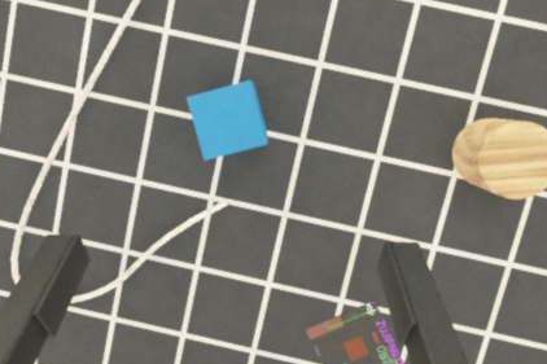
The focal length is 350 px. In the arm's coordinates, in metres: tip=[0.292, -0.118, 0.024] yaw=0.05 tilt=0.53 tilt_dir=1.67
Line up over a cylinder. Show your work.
Cylinder: at (507, 157)
Spot straight below the gripper: (251, 179)
Error right in the image ≈ 0.150 m
Error up in the image ≈ 0.025 m
Image right, in the arm's axes = (cos(yaw), sin(yaw)) = (cos(0.05), sin(0.05)) = (0.999, 0.050)
Image up, in the arm's axes = (-sin(yaw), cos(yaw)) = (-0.050, 0.999)
Move = error right × image right + error up × image up = 0.150 × (0.999, 0.050) + 0.025 × (-0.050, 0.999) = (0.149, 0.032) m
New position = tip + move = (0.292, -0.118) + (0.149, 0.032) = (0.441, -0.086) m
Distance to move = √(0.149² + 0.032²) = 0.152 m
Lined up before the move (within 0.02 m)? 0.152 ≥ 0.02, so no
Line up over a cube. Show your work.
Cube: at (228, 119)
Spot straight below the gripper: (251, 179)
Error right in the image ≈ -0.011 m
Error up in the image ≈ 0.044 m
Image right, in the arm's axes = (cos(yaw), sin(yaw)) = (cos(0.05), sin(0.05)) = (0.999, 0.050)
Image up, in the arm's axes = (-sin(yaw), cos(yaw)) = (-0.050, 0.999)
Move = error right × image right + error up × image up = -0.011 × (0.999, 0.050) + 0.044 × (-0.050, 0.999) = (-0.013, 0.043) m
New position = tip + move = (0.292, -0.118) + (-0.013, 0.043) = (0.279, -0.075) m
Distance to move = √((-0.013)² + 0.043²) = 0.045 m
Lined up before the move (within 0.02 m)? 0.045 ≥ 0.02, so no
